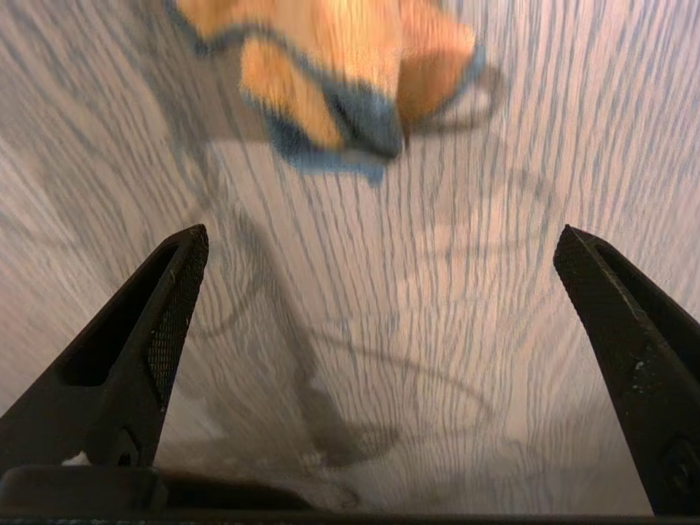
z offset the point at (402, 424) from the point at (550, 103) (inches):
7.9
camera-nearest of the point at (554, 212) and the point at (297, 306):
point at (554, 212)
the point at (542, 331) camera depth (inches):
12.4
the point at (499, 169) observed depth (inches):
8.6
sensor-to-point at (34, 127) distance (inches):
7.5
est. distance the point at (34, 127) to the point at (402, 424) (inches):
13.1
